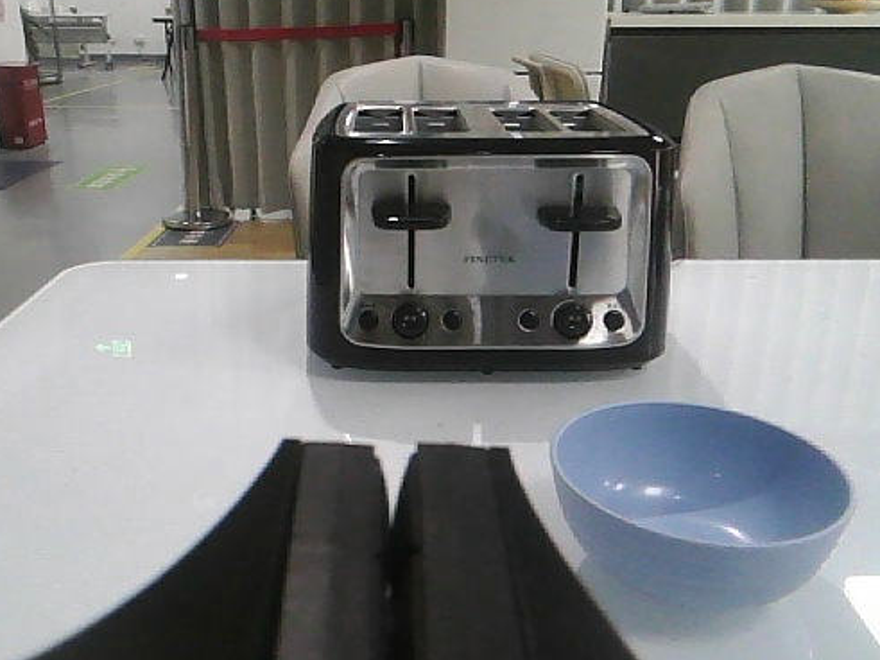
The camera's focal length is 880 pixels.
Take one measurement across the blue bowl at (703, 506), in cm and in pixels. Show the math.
Real size ≈ 12.3 cm
Edges: (561, 504), (850, 504)
Apparent size = 850 - 561 = 289 px
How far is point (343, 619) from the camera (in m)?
0.080
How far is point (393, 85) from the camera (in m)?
1.571
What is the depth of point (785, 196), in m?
1.406
